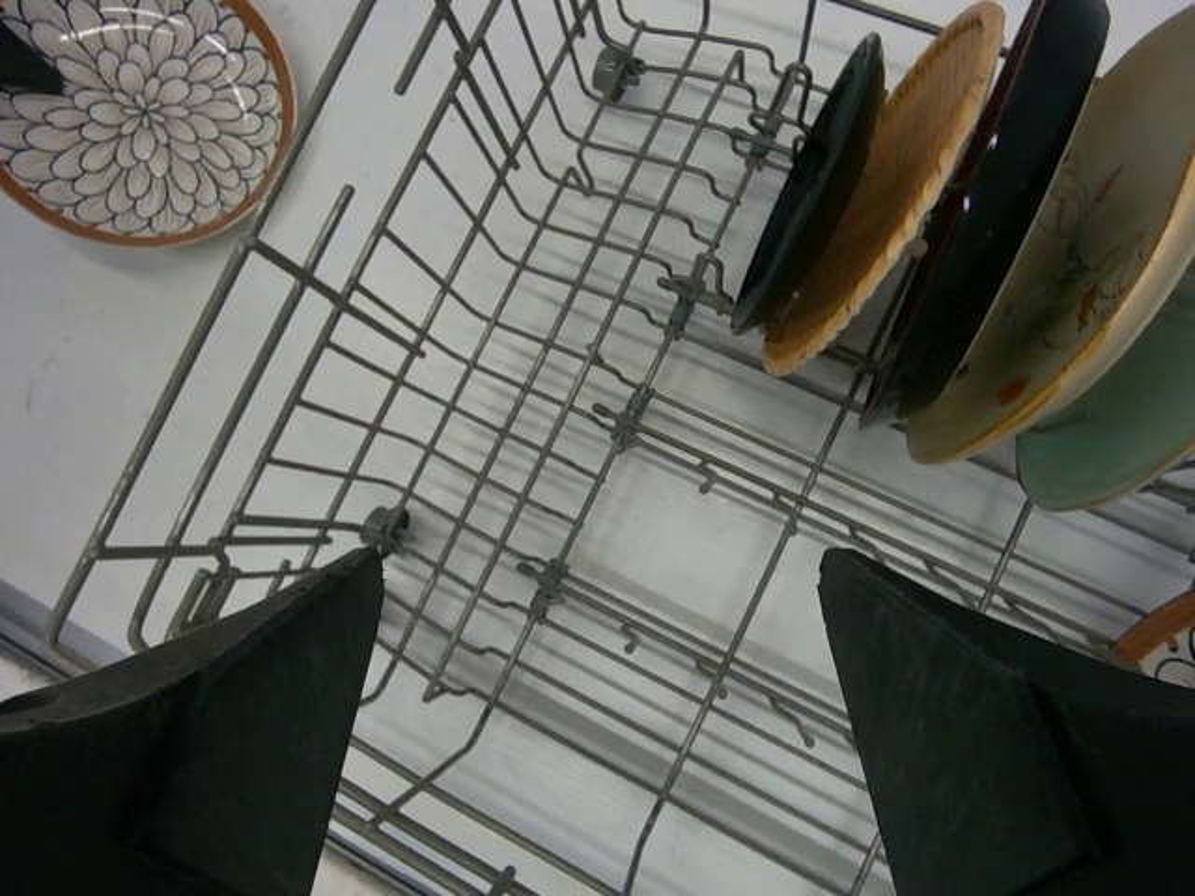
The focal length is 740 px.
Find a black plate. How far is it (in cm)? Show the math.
Position in the image: (828, 167)
Edges: (758, 323), (880, 44)
Apparent span = sqrt((880 - 758)**2 + (323 - 44)**2) = 305 px
Real span ~ 12.6 cm
Depth = focal length * real span / apparent span = 740 * 12.6 / 305 = 30.6 cm
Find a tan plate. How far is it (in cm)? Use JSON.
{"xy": [882, 213], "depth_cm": 26.9}
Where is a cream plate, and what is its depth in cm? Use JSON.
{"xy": [1106, 252], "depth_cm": 23.0}
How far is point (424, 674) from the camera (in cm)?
42.2
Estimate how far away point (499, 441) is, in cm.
45.6
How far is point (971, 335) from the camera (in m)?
0.261
